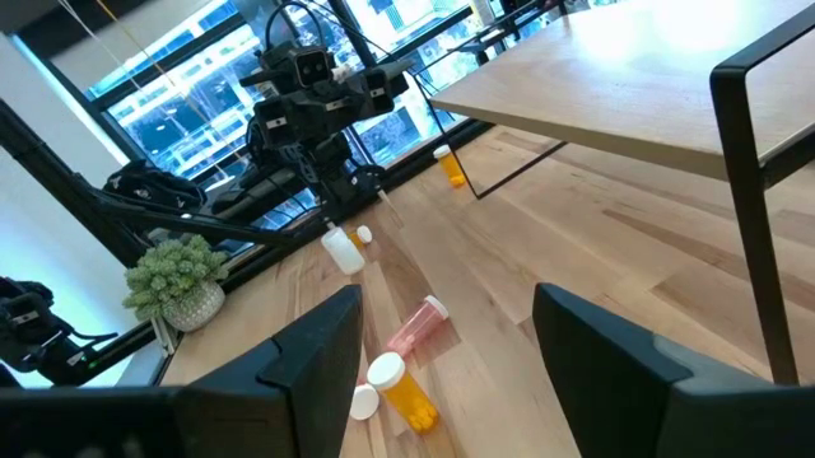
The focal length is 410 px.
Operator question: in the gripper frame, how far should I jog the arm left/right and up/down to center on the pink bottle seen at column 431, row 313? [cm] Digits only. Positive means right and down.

[0.2, 15.0]

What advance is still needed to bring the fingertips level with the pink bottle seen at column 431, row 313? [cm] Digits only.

23.1

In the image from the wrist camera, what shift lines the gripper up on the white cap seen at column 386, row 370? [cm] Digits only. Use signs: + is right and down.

[-3.1, 12.9]

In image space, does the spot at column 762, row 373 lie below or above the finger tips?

below

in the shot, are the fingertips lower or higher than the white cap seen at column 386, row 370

higher

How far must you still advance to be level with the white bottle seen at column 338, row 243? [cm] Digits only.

40.4

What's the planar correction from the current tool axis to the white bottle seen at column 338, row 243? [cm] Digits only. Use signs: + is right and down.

[-11.4, 15.2]

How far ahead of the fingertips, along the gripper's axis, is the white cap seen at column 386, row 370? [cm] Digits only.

12.8

